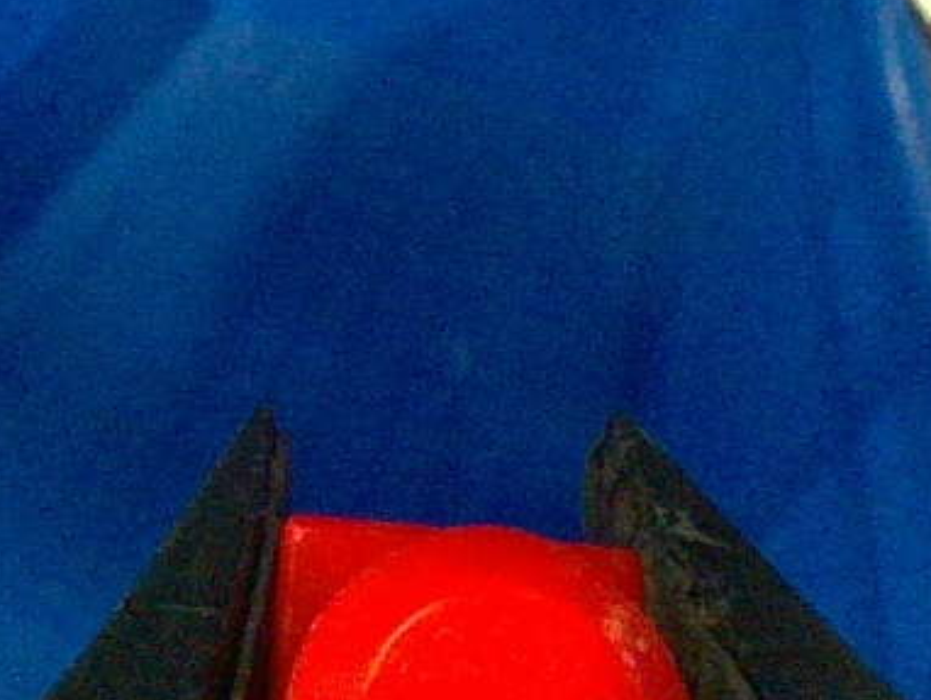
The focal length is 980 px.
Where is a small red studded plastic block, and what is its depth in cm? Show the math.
Location: (437, 652)
Opposite edges: (274, 648), (666, 648)
Apparent size = 666 − 274 = 392 px
True size ≈ 2.9 cm
Distance from the camera = focal length × true size ÷ apparent size = 980 × 2.9 ÷ 392 = 7.2 cm
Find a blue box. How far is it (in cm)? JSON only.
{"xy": [84, 59], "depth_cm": 46.5}
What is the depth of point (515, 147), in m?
0.475
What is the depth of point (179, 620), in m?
0.069
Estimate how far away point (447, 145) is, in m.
0.470
